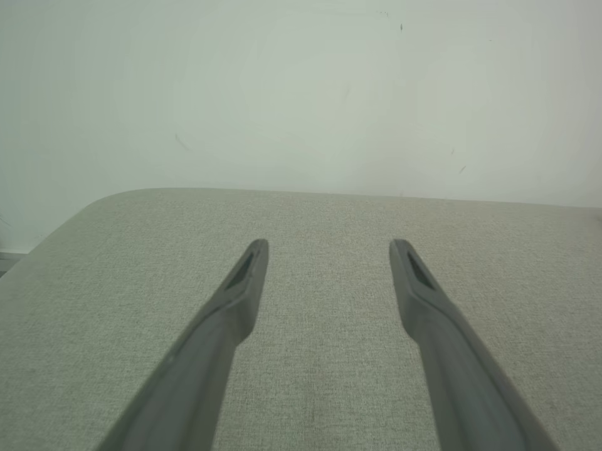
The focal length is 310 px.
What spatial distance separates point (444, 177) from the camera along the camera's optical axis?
615mm

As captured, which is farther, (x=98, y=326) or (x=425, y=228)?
(x=425, y=228)

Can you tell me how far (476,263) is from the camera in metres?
0.313

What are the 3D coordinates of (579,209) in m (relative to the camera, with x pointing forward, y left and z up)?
(0.464, -0.466, 0.026)

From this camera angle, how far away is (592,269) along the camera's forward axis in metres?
0.311

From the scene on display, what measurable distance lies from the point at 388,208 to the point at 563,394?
27.2cm

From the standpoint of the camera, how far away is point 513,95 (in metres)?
0.524

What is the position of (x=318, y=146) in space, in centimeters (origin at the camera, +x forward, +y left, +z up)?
(59.0, -3.5, 15.5)

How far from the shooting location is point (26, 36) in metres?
0.510

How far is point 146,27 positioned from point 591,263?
0.721 metres

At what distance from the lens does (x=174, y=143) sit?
600 mm

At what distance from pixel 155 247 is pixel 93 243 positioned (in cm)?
7.7

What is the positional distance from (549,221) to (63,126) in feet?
2.799

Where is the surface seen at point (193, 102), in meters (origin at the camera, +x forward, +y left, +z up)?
(0.558, 0.195, 0.224)

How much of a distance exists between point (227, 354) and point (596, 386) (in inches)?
11.26

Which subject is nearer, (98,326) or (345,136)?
(98,326)

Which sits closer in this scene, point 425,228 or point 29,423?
point 29,423

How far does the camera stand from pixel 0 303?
28.8 cm

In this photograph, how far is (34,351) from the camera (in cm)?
24.0

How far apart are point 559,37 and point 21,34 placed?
3.038 ft

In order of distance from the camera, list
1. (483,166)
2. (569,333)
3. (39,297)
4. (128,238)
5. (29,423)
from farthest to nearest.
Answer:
(483,166), (128,238), (39,297), (569,333), (29,423)

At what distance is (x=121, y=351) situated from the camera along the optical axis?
237 mm

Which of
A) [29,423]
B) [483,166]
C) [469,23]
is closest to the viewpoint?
[29,423]
